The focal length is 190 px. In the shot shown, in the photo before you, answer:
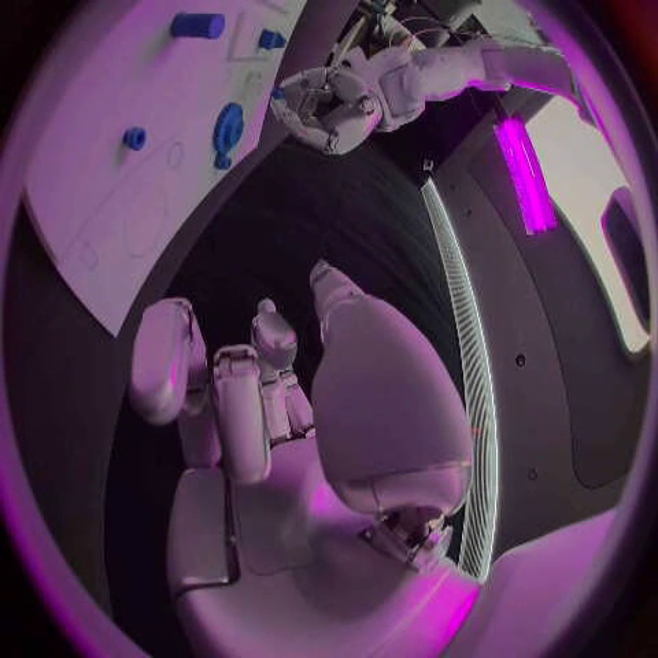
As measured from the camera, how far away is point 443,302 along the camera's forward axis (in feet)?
5.566

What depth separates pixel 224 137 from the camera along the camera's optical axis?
0.183 m

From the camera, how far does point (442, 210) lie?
7.143ft

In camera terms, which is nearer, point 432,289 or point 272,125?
point 272,125

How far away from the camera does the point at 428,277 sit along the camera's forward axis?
1646 millimetres

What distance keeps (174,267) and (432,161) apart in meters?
3.606

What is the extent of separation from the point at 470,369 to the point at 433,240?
1.428 m

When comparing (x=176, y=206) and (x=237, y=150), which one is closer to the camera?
(x=176, y=206)

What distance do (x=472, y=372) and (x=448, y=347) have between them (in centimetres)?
32.0

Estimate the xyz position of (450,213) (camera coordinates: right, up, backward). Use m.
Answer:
(1.754, 1.286, -2.020)

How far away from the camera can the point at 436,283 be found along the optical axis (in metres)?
1.728

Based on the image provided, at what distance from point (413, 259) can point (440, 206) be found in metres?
1.472

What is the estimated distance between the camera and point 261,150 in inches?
14.96

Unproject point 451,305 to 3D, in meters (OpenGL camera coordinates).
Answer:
(1.471, 0.220, -1.824)

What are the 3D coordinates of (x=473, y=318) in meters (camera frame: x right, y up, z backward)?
(1.523, 0.082, -1.515)

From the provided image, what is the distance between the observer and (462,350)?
5.151 ft

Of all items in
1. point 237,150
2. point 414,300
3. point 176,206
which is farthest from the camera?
point 414,300

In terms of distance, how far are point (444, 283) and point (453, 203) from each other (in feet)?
3.469

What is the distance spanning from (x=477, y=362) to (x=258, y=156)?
2002 mm

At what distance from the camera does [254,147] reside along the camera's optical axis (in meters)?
0.315

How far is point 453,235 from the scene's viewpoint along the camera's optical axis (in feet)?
6.369

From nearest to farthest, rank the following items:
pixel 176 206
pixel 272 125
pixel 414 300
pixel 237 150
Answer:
pixel 176 206 < pixel 237 150 < pixel 272 125 < pixel 414 300
